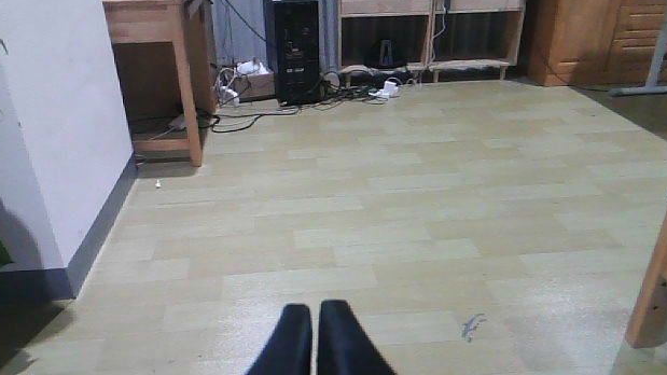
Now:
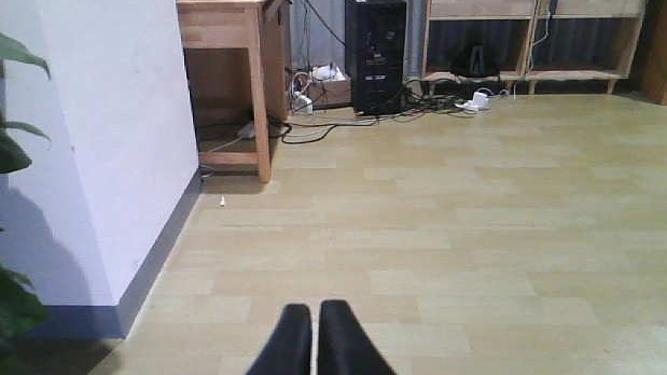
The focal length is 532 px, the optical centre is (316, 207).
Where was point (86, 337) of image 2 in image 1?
[40, 299]
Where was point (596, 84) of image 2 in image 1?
[490, 71]
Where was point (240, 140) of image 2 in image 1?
[172, 131]
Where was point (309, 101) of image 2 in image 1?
[236, 94]
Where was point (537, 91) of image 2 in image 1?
[440, 79]
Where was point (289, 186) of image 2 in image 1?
[220, 168]
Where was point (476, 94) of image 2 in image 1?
[386, 83]
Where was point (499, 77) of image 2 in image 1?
[406, 67]
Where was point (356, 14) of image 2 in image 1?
[273, 12]
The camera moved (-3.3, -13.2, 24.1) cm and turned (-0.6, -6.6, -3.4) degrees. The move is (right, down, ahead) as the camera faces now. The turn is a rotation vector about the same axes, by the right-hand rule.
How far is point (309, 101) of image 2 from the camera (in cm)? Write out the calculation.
In image 1: (236, 94)
Lens distortion: small
Corrected for the turn = (236, 94) rotated by (0.6, 6.6, 3.4) degrees = (305, 87)
Shift in y = 87 - 101 = -14 px
Pixels from centre = 87 - 207 = -120 px
Depth = (focal length · move down - pixels from centre · move ahead) / shift = (532 · (-13.2) - (-120) · 24.1) / (-14) = (-7022.4 - (-2892)) / (-14) = -4130.4 / (-14) = 295.0 cm
